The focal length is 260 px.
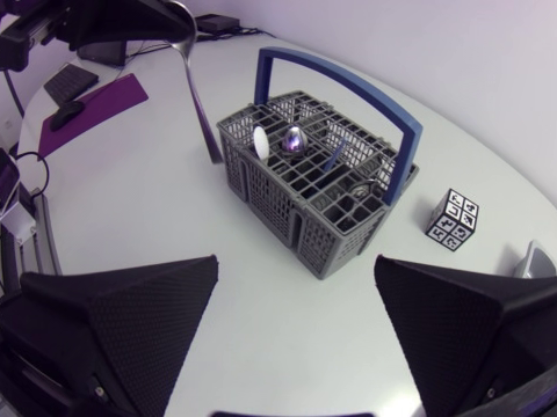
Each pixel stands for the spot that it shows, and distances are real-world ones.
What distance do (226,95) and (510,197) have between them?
0.704m

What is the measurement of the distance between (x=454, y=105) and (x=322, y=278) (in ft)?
1.939

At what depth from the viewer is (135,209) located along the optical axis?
0.381 meters

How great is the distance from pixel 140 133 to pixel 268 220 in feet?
1.184

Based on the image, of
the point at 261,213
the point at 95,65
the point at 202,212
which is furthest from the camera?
the point at 95,65

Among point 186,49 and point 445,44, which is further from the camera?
point 445,44

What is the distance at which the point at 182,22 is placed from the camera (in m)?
0.132

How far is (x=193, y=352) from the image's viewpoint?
265 millimetres

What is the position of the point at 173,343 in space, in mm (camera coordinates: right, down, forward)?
(-34, 43, 71)

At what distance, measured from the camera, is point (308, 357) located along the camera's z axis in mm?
267

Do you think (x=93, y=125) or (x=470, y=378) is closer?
(x=470, y=378)

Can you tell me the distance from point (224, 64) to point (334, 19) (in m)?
0.371

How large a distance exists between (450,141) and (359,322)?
48.4cm

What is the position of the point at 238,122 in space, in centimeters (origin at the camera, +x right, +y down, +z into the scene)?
(-5.3, -11.1, 32.5)

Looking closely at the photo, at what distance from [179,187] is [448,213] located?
16.30 inches

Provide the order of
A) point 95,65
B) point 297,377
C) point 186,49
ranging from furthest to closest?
point 95,65 → point 297,377 → point 186,49

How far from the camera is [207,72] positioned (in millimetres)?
663

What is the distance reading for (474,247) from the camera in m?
0.349

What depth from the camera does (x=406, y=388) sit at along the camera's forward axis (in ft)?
0.771

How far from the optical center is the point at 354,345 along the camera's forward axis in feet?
0.899

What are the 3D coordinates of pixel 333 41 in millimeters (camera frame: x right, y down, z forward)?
(168, -536, 708)

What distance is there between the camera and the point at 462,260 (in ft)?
1.106

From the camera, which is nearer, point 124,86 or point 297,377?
point 297,377
